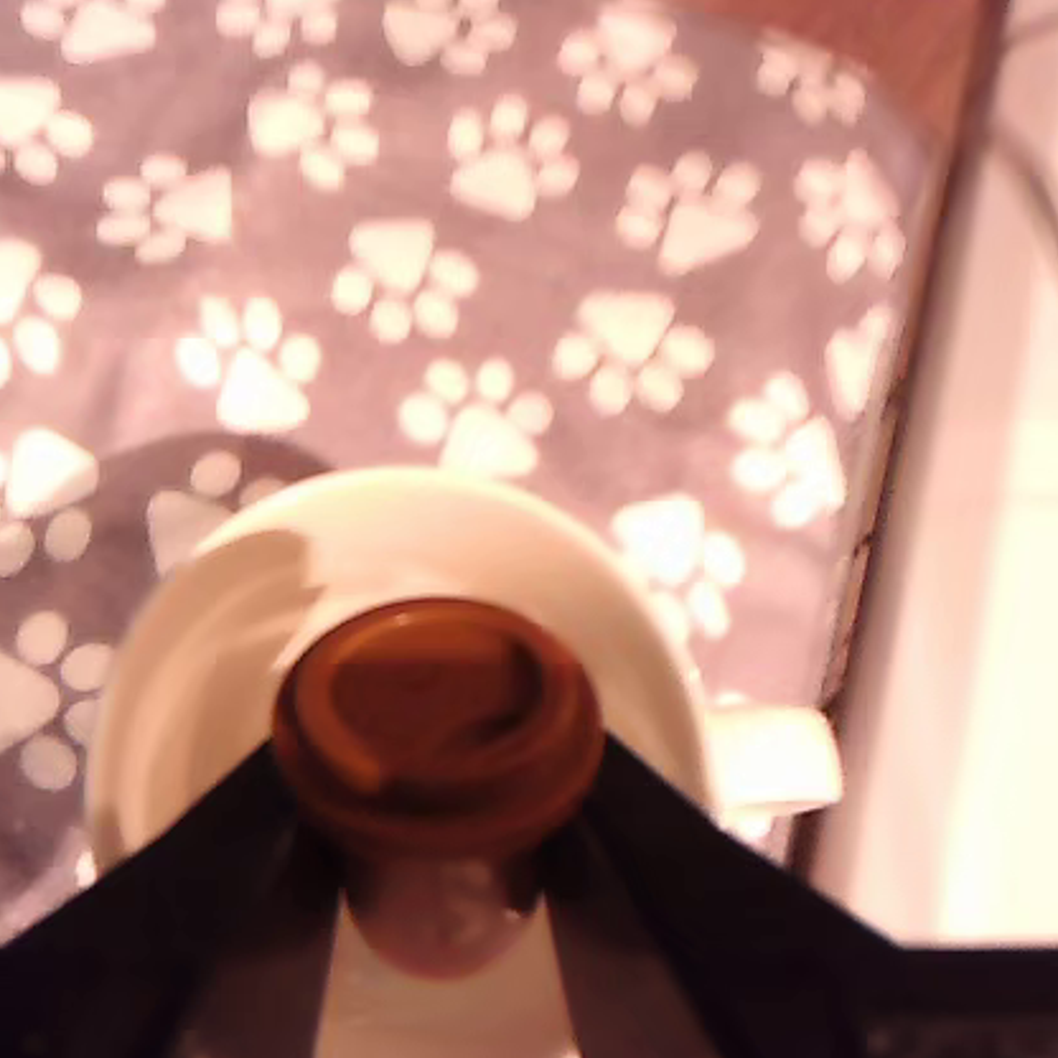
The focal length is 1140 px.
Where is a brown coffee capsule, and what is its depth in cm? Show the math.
Position in the image: (438, 731)
Edges: (377, 607), (527, 913)
Span in the image = sqrt((527 - 377)^2 + (913 - 607)^2) = 341 px
Physical span ≈ 3.3 cm
Distance from the camera = focal length * physical span / span in the image = 1140 * 3.3 / 341 = 11.0 cm
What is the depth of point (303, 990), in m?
0.101
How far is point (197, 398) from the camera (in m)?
0.243
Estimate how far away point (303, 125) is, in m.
0.273
